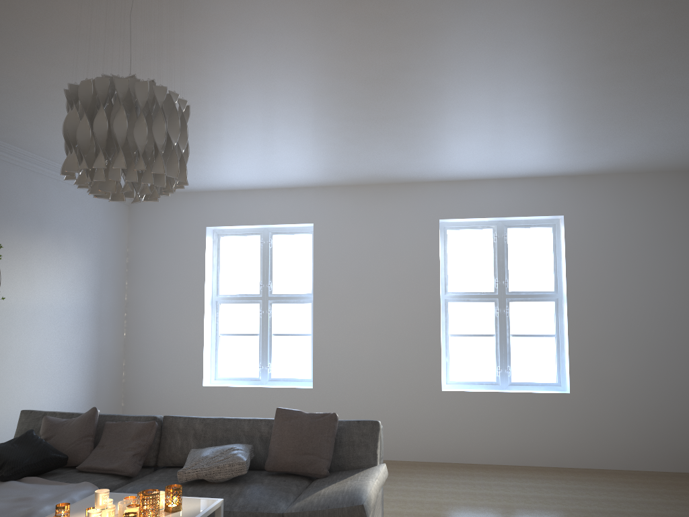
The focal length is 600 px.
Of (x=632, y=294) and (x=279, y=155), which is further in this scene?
(x=632, y=294)

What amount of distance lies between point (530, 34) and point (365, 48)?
83 centimetres

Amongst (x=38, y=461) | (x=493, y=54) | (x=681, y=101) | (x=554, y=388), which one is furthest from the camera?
(x=554, y=388)

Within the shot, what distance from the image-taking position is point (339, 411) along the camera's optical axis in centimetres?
606

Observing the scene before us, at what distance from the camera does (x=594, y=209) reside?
578cm

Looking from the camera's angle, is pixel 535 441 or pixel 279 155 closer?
pixel 279 155

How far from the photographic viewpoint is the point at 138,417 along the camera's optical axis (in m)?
4.01

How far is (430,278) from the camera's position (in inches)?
237

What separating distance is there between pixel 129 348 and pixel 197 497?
12.3 feet

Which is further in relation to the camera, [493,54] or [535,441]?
[535,441]

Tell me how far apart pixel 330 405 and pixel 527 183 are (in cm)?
298

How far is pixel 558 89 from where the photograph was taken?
368 centimetres

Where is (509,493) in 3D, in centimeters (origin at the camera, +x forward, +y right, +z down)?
(478, 132, 180)

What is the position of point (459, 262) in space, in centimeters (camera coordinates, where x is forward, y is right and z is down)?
(622, 120, -6)

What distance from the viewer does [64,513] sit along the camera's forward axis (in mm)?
2685

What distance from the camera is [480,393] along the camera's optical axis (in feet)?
19.1

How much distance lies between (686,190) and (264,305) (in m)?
4.36

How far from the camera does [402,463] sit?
5788 mm

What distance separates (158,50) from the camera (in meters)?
3.15

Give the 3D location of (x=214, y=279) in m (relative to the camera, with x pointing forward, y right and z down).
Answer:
(6.65, -1.44, 0.13)

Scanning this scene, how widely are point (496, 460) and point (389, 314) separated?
68.6 inches

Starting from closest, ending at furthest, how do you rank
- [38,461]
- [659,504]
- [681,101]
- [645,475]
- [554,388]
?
[38,461] → [681,101] → [659,504] → [645,475] → [554,388]

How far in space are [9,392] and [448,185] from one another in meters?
4.39
